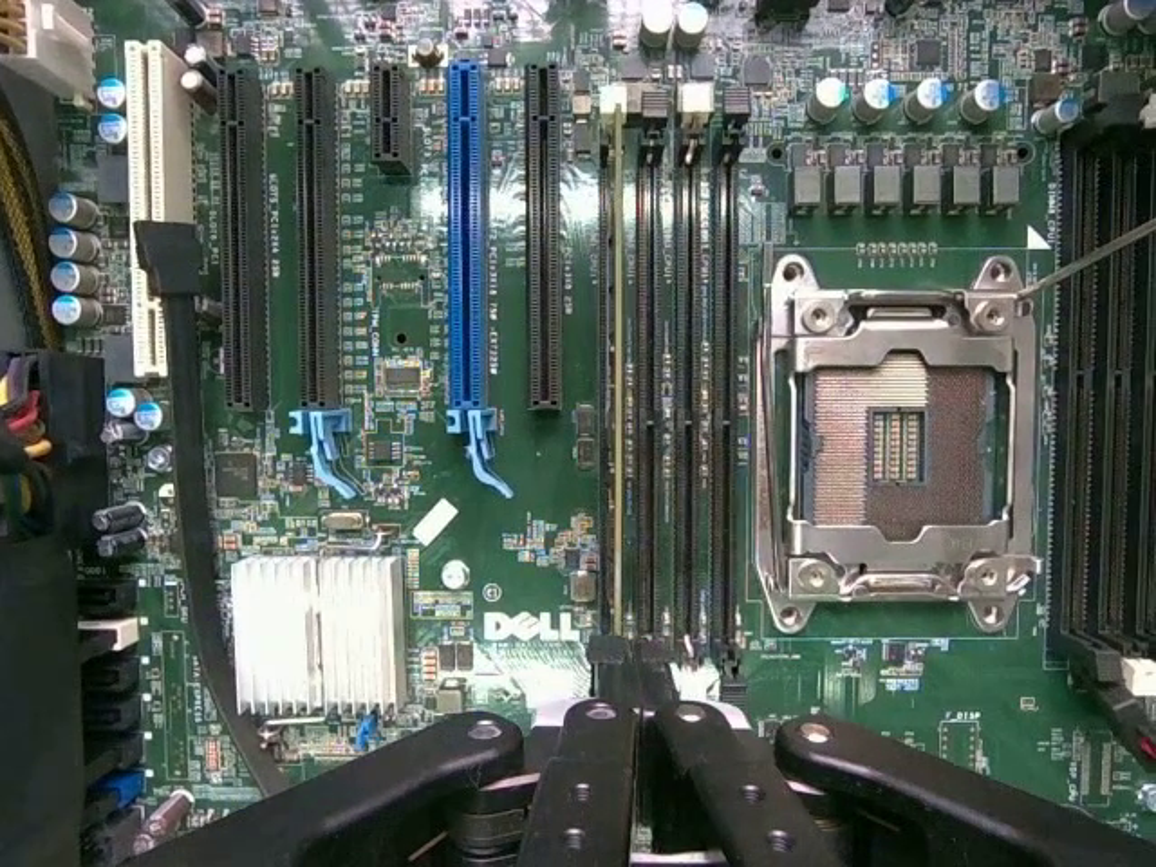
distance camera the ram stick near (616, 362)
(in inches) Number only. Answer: 6.9
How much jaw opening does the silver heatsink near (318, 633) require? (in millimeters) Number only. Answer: 45
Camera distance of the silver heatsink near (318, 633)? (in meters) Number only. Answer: 0.191
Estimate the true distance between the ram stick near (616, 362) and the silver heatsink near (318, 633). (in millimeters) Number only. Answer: 108
